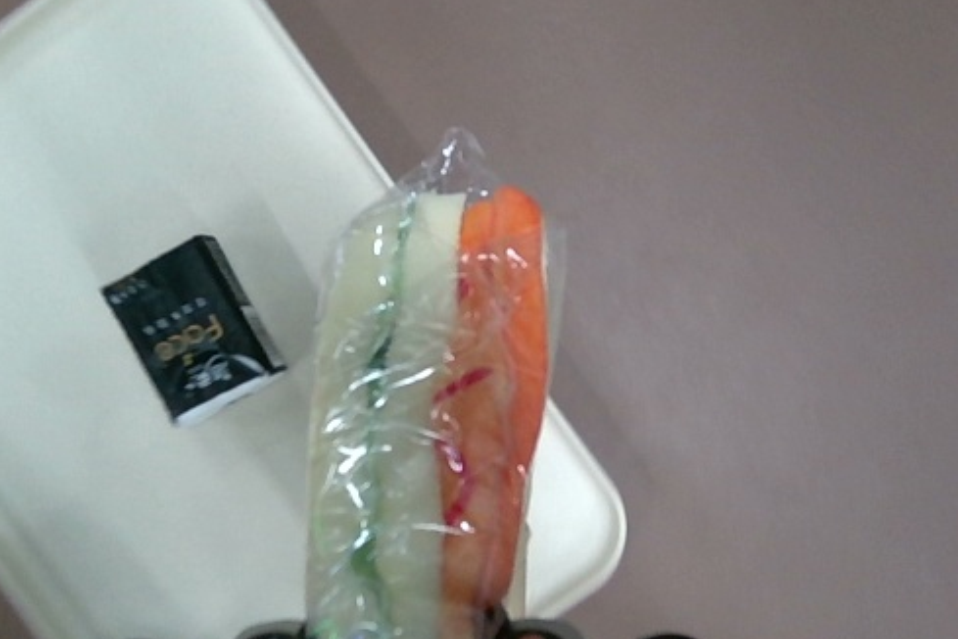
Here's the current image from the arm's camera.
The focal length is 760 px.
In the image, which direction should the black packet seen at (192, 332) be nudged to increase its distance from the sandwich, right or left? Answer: left
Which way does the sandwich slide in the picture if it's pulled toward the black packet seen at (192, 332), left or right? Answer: left
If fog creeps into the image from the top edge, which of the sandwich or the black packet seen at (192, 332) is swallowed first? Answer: the black packet
